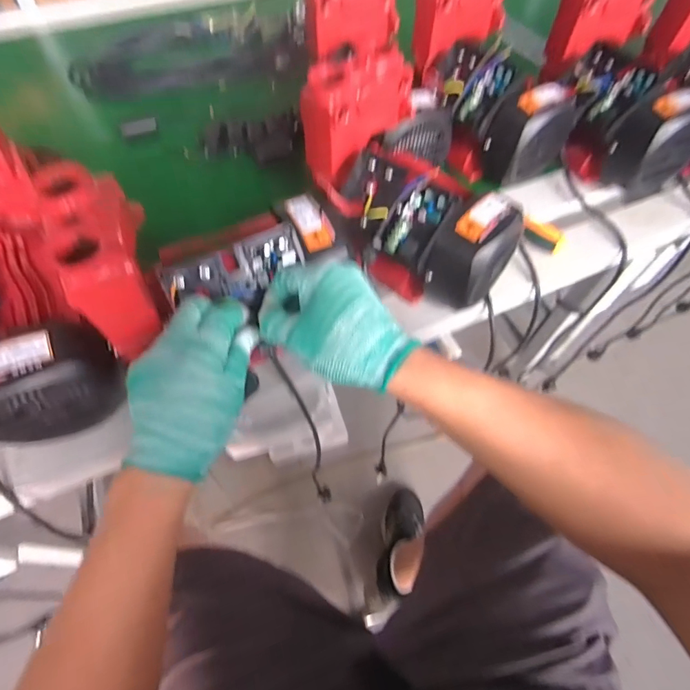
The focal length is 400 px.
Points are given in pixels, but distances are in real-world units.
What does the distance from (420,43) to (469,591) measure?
71.7cm

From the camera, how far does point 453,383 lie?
11.21 inches

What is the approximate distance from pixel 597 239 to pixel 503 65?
0.264 meters

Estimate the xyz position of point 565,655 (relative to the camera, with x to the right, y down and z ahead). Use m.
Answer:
(0.231, 0.326, 0.421)

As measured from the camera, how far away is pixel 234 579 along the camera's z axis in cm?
54.4

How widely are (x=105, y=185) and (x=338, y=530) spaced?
36.88 inches

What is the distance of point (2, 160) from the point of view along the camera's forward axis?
34.9 centimetres

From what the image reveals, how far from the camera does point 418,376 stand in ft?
0.939

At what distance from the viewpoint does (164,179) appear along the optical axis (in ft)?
2.044

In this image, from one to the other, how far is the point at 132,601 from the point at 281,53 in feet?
3.019

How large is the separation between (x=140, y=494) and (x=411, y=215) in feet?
1.142

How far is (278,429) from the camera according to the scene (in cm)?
107.5

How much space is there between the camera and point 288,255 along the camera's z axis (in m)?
0.374

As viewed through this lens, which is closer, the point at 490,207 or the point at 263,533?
the point at 490,207

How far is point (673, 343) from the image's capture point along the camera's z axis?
127.4cm

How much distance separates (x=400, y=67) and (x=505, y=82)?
187mm

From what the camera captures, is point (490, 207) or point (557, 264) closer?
point (490, 207)

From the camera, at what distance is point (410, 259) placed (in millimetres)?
424

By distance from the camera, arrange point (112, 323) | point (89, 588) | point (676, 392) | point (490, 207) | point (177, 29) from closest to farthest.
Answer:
point (89, 588)
point (112, 323)
point (490, 207)
point (177, 29)
point (676, 392)

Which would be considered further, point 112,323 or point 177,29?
point 177,29

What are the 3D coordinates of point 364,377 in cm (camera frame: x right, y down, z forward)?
(1.4, 2.4, 29.7)

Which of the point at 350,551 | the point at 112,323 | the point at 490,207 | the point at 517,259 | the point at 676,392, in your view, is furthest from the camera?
the point at 676,392

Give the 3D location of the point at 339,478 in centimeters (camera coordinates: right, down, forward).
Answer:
(-1.4, 36.4, 109.1)
